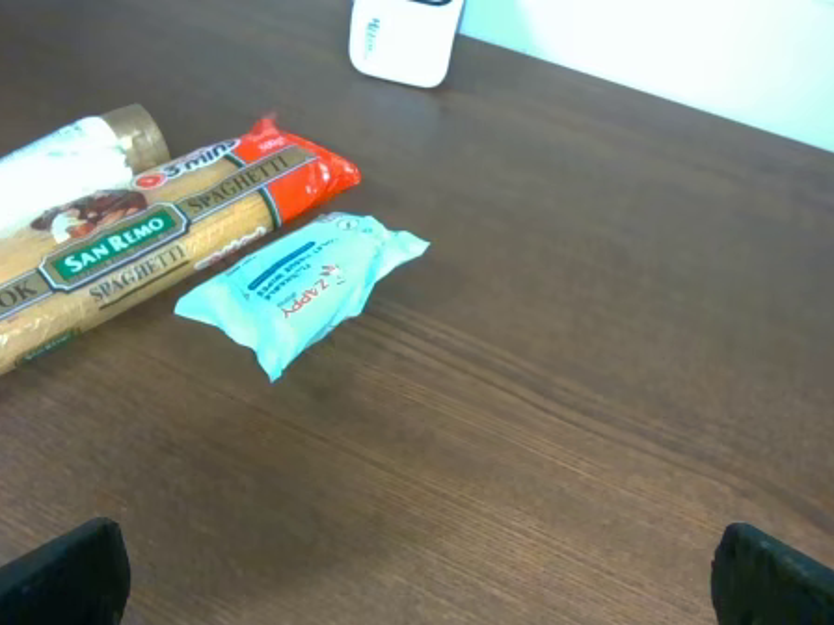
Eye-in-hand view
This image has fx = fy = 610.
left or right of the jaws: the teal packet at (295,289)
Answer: left
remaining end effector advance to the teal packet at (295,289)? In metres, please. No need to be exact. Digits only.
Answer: 0.23
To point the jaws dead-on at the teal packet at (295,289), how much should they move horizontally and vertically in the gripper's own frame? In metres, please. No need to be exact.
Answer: left 0.07 and down 0.04
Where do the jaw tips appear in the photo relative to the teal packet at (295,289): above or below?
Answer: below
